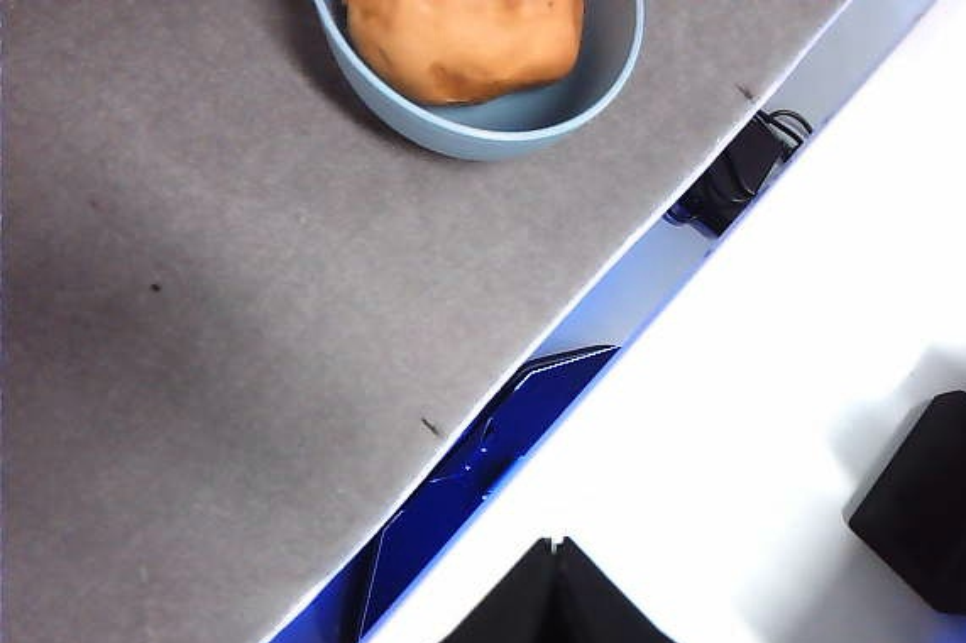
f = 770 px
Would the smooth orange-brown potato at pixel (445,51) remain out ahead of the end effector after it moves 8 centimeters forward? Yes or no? yes
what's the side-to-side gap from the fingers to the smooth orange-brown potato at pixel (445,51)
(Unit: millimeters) 39 millimeters to the left to line up with the smooth orange-brown potato at pixel (445,51).
